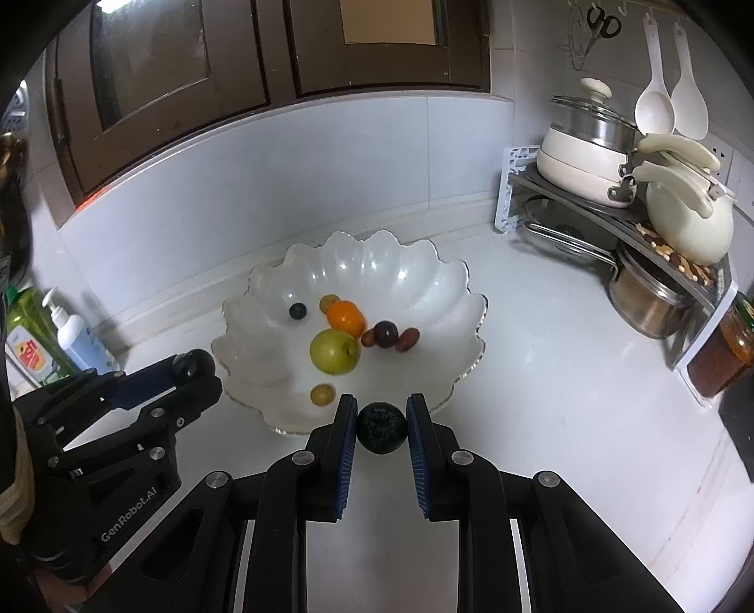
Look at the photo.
Is the green apple located at (333,350) narrow enough for the robot's fingers, which open to 8cm? Return JSON.
=> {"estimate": true}
Starting at the dark blueberry located at (381,422) in the picture, would you move down or up to reach the white shell-shaped bowl located at (401,284)? Return JSON.
=> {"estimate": "up"}
To reach where the dark blueberry located at (381,422) sits, must the white shell-shaped bowl located at (401,284) move closer to the camera or farther from the camera? Return JSON.
=> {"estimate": "closer"}
Would a robot that picked up the dark blueberry located at (381,422) and carried it to the green apple located at (333,350) need to move it farther from the camera or closer to the camera? Return JSON.
=> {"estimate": "farther"}
